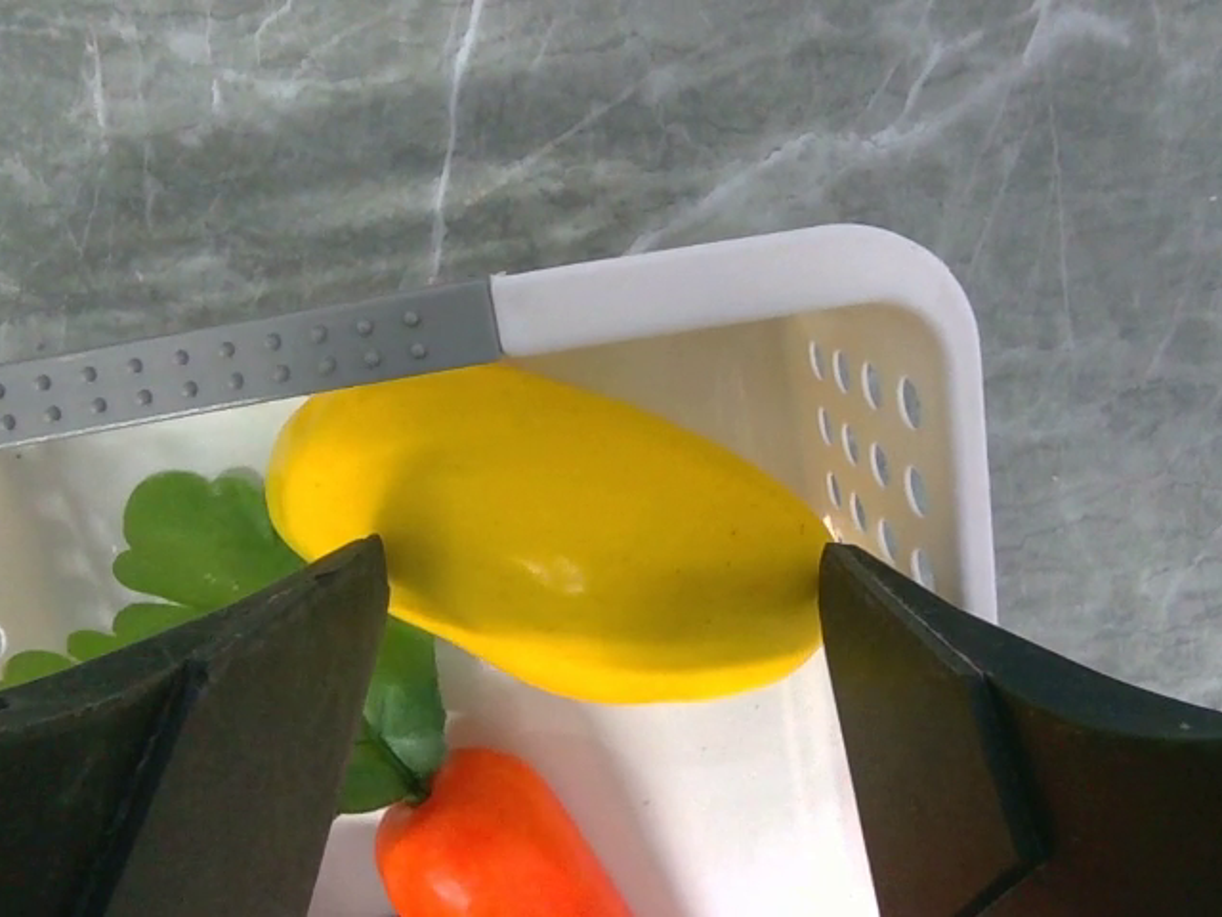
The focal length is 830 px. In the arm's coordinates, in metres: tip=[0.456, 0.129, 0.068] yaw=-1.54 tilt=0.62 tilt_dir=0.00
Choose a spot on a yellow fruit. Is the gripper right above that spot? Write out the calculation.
Yellow fruit: at (600, 553)
Where the gripper would land: (603, 558)
Gap right in the image: about -0.001 m
Gap up in the image: about 0.004 m
Image right, in the arm's axes = (cos(yaw), sin(yaw)) = (cos(-1.54), sin(-1.54)) = (0.031, -1.000)
Image up, in the arm's axes = (-sin(yaw), cos(yaw)) = (1.000, 0.031)
Move = gap right * image right + gap up * image up = -0.001 * (0.031, -1.000) + 0.004 * (1.000, 0.031) = (0.004, 0.001) m
Target = tip + move = (0.456, 0.129) + (0.004, 0.001) = (0.460, 0.130) m
Distance to move = sqrt(0.004^2 + 0.001^2) = 0.004 m
Lined up (within 0.02 m)? 0.004 < 0.02, so yes
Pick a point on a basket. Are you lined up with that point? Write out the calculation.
Basket: at (791, 339)
Where the gripper would land: (603, 558)
Gap right in the image: about 0.042 m
Gap up in the image: about 0.033 m
Image right, in the arm's axes = (cos(yaw), sin(yaw)) = (cos(-1.54), sin(-1.54)) = (0.031, -1.000)
Image up, in the arm's axes = (-sin(yaw), cos(yaw)) = (1.000, 0.031)
Move = gap right * image right + gap up * image up = 0.042 * (0.031, -1.000) + 0.033 * (1.000, 0.031) = (0.034, -0.041) m
Target = tip + move = (0.456, 0.129) + (0.034, -0.041) = (0.490, 0.088) m
Distance to move = sqrt(0.034^2 + (-0.041)^2) = 0.053 m
Lined up (within 0.02 m)? 0.053 >= 0.02, so no
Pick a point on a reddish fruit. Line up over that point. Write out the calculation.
Reddish fruit: at (482, 854)
Where the gripper would land: (603, 558)
Gap right in the image: about -0.029 m
Gap up in the image: about -0.078 m
Image right, in the arm's axes = (cos(yaw), sin(yaw)) = (cos(-1.54), sin(-1.54)) = (0.031, -1.000)
Image up, in the arm's axes = (-sin(yaw), cos(yaw)) = (1.000, 0.031)
Move = gap right * image right + gap up * image up = -0.029 * (0.031, -1.000) + (-0.078) * (1.000, 0.031) = (-0.079, 0.027) m
Target = tip + move = (0.456, 0.129) + (-0.079, 0.027) = (0.377, 0.156) m
Distance to move = sqrt((-0.079)^2 + 0.027^2) = 0.083 m
Already lined up (within 0.02 m)? 0.083 >= 0.02, so no
